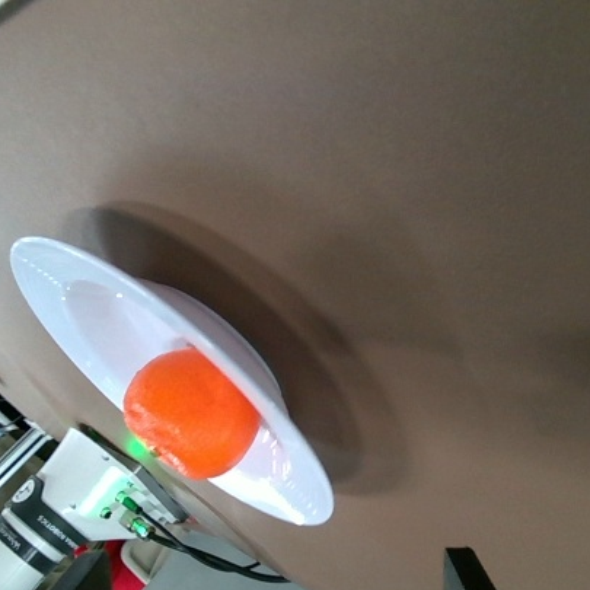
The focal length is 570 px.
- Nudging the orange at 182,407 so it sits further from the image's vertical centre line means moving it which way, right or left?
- Left
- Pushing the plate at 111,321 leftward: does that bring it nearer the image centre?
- No
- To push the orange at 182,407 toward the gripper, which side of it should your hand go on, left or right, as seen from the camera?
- Left
